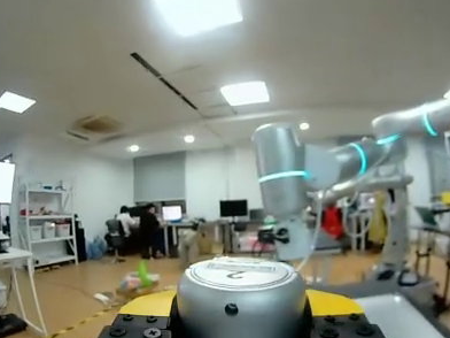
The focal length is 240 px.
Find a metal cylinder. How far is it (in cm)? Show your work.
Location: (279, 151)
Edges: (275, 124), (288, 215)
Size in the image = sqrt((288 - 275)^2 + (215 - 124)^2) = 92 px
Real size: about 18.9 cm
Distance = focal length * real size / size in the image = 240 * 18.9 / 92 = 49.3 cm
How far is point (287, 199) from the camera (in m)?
0.479
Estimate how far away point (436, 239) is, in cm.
289.1
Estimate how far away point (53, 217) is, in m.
3.489
